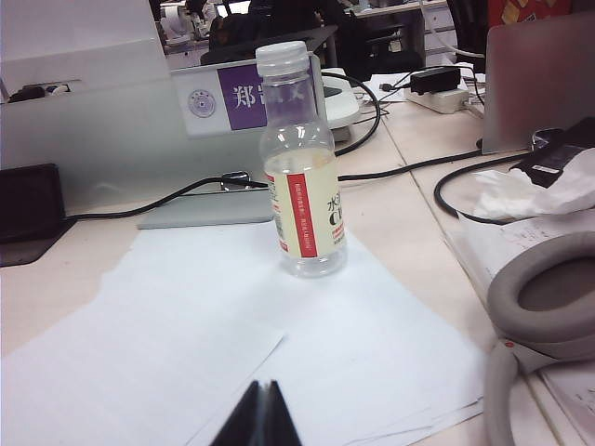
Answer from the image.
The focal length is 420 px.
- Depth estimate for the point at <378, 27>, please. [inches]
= 139.4
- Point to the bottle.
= <299, 167>
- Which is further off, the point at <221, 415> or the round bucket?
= Not in frame.
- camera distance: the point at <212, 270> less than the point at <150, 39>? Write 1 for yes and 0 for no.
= 1
